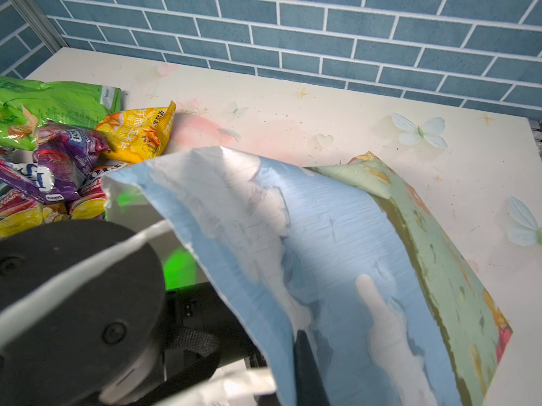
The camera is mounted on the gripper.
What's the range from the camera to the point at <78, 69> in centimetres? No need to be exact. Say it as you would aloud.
fifty-nine centimetres
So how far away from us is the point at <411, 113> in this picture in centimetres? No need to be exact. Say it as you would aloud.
forty-four centimetres
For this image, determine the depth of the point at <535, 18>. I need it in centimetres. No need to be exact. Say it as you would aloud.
thirty-three centimetres
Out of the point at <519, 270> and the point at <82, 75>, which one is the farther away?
the point at <82, 75>
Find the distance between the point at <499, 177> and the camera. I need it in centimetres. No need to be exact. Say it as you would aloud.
thirty-six centimetres
